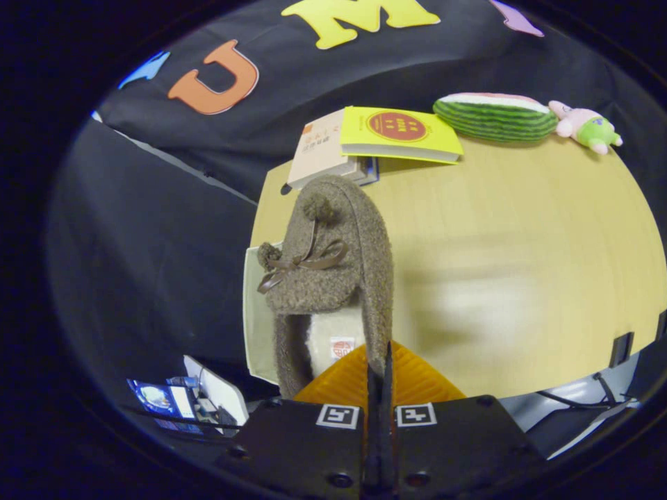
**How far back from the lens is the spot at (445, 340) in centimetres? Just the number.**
32.7

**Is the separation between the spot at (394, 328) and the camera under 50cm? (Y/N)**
Y

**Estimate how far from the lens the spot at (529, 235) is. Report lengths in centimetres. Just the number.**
30.1

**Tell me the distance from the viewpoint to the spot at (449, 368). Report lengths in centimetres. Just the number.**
30.3

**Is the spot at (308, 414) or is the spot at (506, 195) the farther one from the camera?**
spot at (506, 195)

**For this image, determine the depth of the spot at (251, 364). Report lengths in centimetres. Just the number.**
35.0

